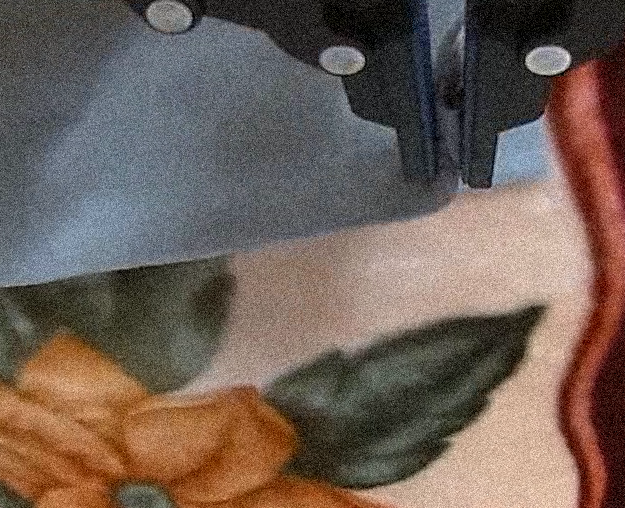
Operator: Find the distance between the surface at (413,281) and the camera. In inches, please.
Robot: 12.6
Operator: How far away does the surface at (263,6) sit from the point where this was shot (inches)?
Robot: 3.0
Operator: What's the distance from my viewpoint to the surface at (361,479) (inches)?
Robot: 18.2
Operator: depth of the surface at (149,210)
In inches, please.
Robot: 9.4
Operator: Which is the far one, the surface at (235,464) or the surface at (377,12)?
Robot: surface at (235,464)
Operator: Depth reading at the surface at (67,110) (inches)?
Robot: 9.7
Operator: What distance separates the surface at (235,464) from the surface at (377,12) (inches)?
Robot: 18.3
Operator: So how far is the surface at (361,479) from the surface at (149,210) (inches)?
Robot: 13.0
